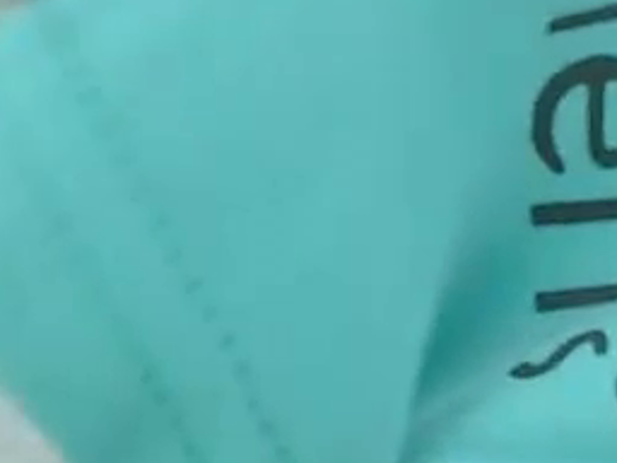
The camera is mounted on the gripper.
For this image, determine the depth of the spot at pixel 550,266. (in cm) 12.2
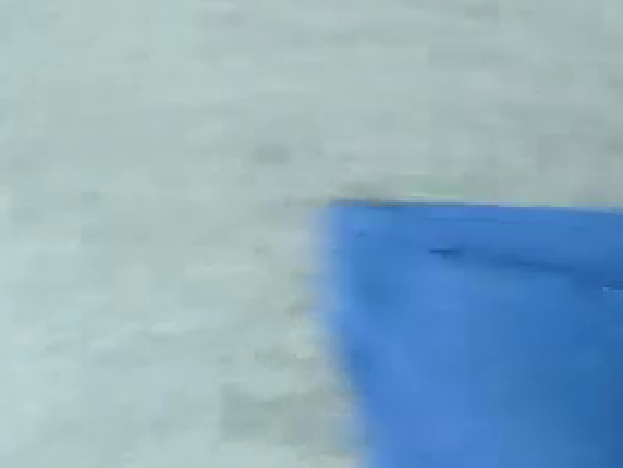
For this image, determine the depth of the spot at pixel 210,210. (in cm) 37.1
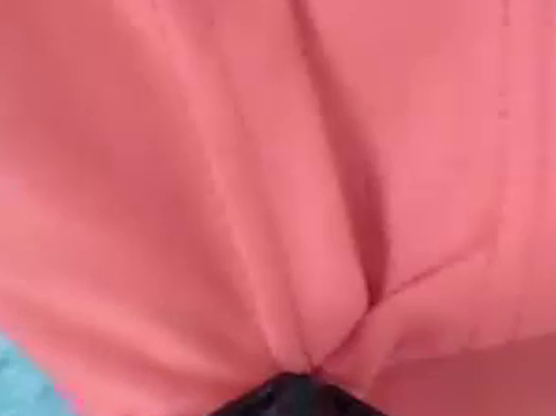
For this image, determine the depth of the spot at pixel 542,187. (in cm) 11.3
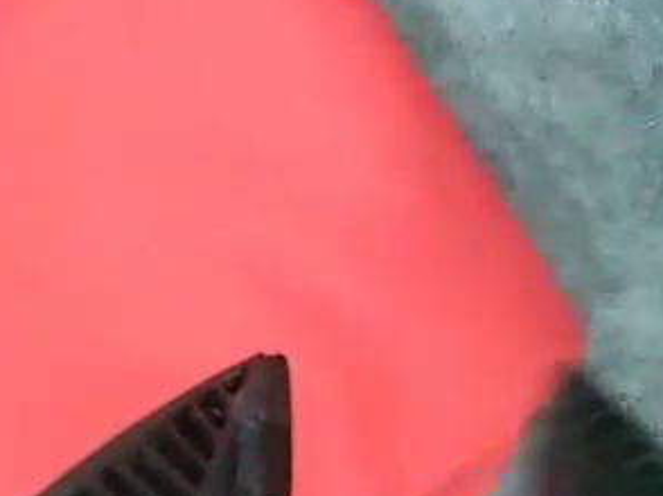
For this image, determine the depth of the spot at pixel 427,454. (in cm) 20.2
